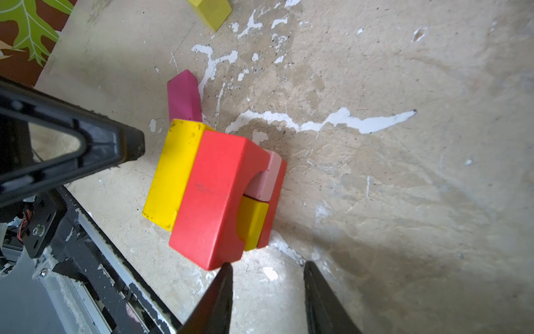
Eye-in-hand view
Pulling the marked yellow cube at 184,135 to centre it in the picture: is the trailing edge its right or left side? Left
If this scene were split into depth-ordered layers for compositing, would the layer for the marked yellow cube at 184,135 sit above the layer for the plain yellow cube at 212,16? Yes
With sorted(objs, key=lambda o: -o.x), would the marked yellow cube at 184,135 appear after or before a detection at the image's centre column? After
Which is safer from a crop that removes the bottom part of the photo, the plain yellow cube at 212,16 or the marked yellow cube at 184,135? The plain yellow cube
